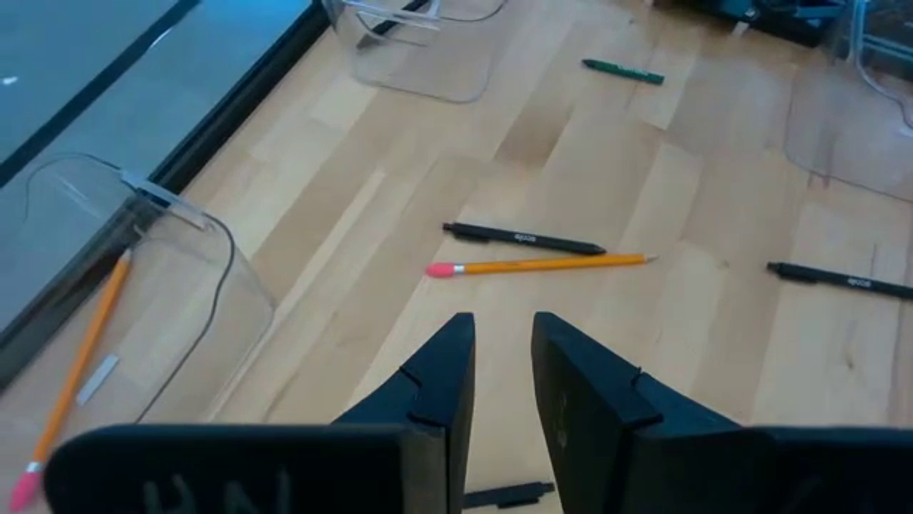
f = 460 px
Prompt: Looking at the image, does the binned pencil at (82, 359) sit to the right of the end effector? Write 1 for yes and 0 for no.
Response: 0

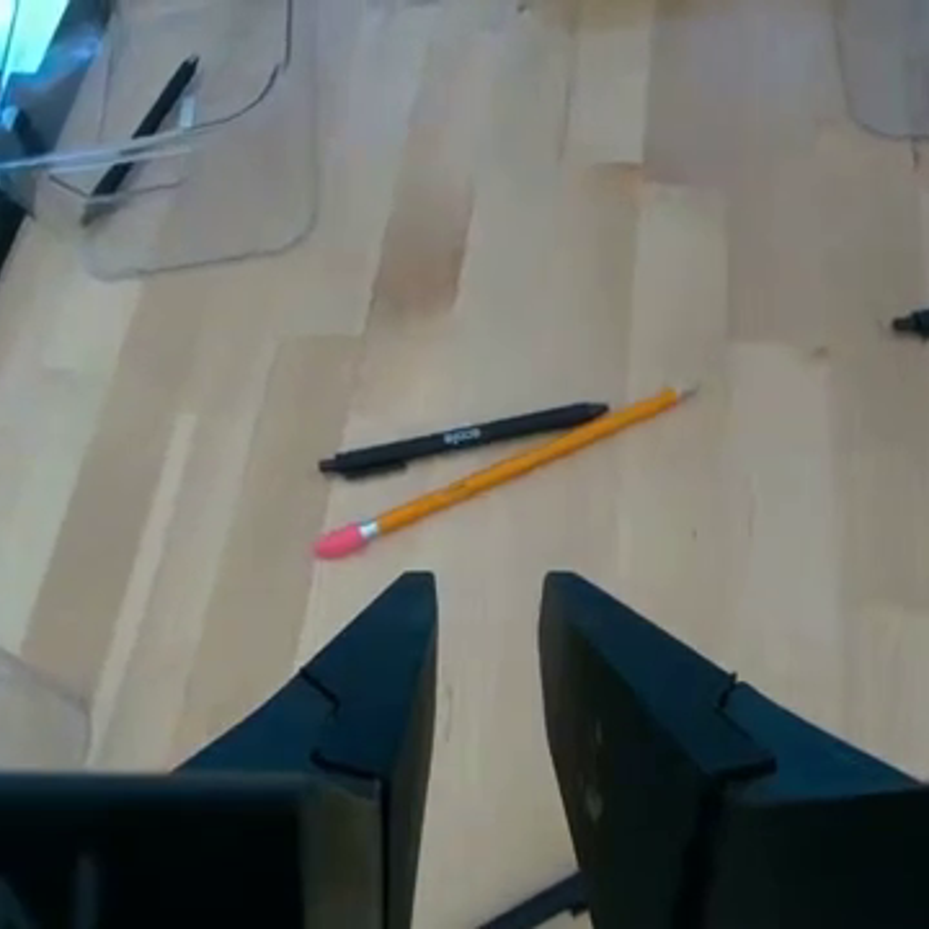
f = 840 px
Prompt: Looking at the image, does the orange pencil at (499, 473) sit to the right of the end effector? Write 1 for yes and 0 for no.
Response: 1

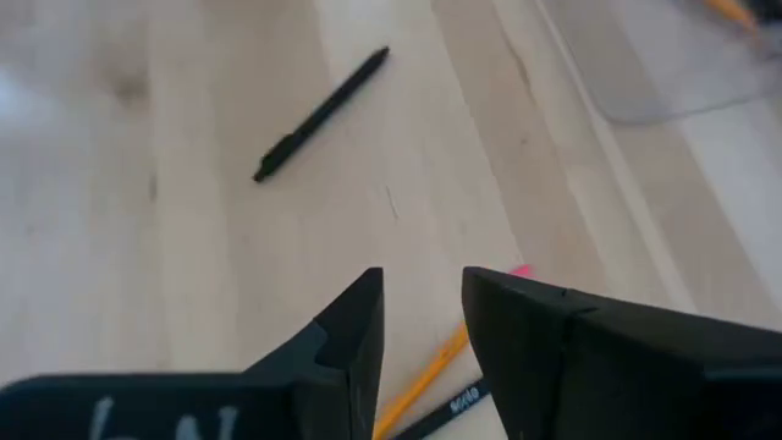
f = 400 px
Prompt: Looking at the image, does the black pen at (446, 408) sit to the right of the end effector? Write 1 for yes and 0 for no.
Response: 1

